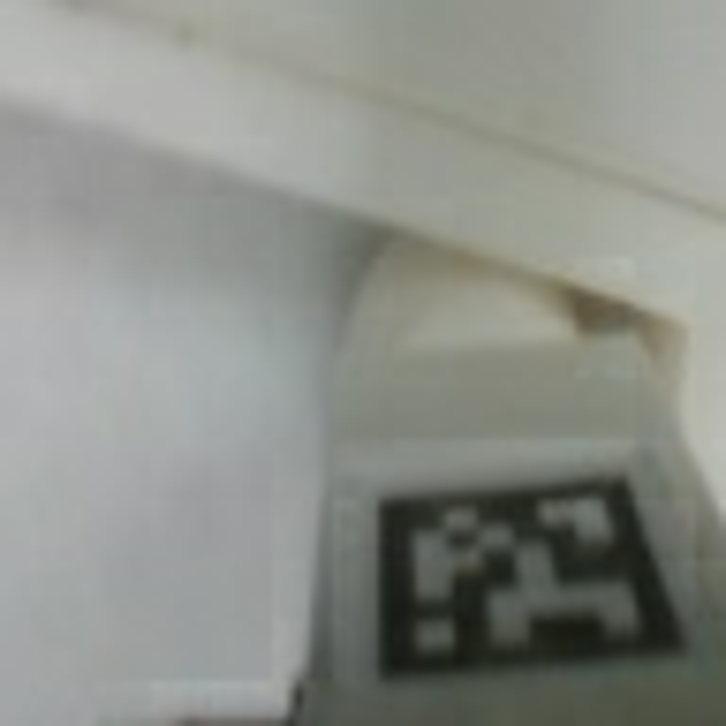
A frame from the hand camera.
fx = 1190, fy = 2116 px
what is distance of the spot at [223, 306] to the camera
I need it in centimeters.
15.2 cm
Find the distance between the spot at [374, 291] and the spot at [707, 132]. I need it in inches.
1.7 in
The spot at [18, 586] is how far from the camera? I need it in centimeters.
15.9 cm
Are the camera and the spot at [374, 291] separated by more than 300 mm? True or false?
false
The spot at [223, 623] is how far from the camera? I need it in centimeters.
15.9 cm
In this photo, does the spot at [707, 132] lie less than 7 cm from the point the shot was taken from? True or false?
false
